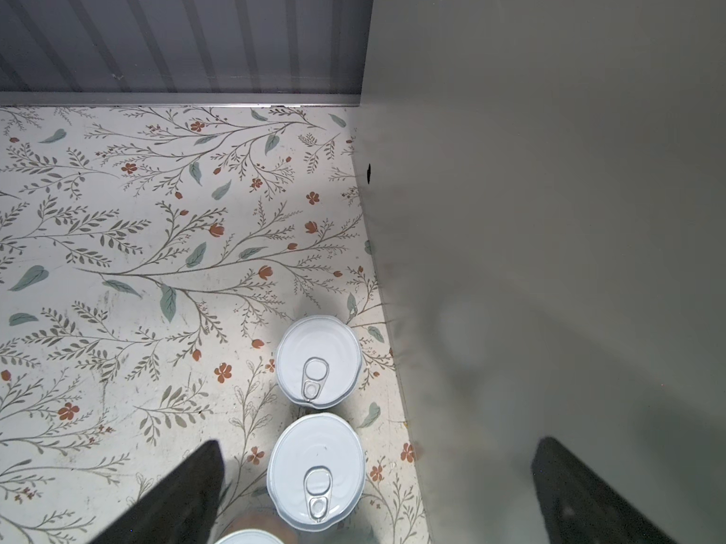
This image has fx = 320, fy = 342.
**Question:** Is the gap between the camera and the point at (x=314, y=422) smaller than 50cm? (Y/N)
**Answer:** Y

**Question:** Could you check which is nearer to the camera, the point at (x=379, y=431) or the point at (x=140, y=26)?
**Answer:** the point at (x=379, y=431)

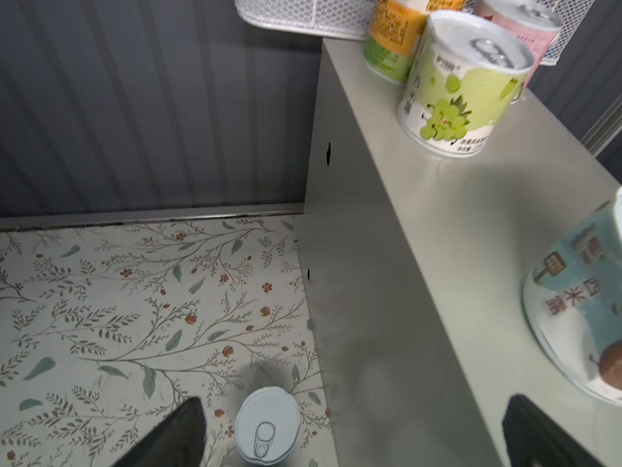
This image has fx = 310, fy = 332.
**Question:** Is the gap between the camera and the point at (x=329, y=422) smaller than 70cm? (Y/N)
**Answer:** Y

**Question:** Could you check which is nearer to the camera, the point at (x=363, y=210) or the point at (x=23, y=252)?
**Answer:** the point at (x=363, y=210)

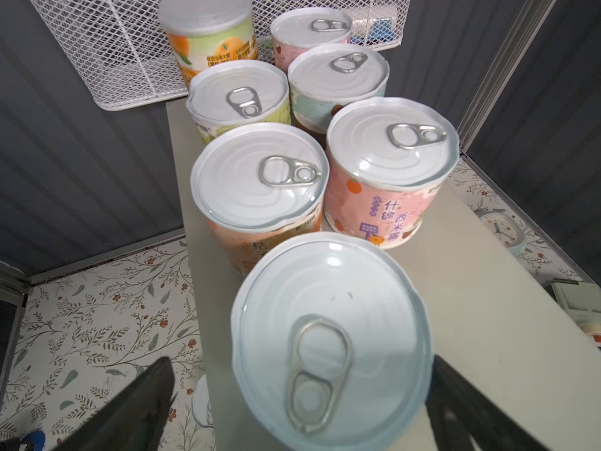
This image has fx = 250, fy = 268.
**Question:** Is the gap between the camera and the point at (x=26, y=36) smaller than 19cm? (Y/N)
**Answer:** N

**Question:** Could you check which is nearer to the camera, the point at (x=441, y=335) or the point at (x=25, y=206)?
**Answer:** the point at (x=441, y=335)

